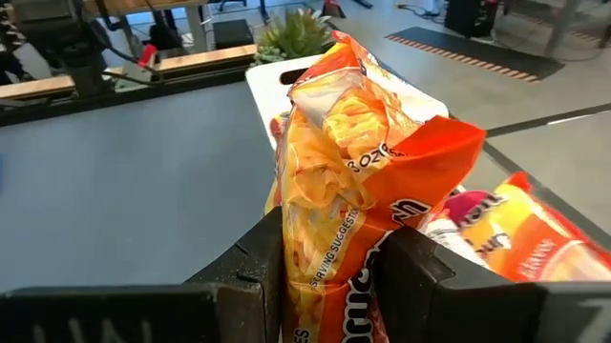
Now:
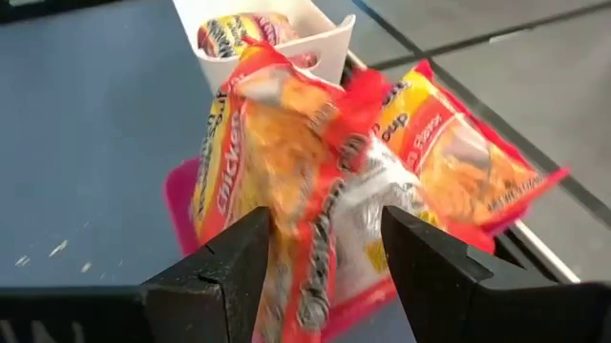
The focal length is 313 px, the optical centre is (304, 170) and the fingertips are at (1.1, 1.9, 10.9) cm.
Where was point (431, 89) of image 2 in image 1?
[532, 206]
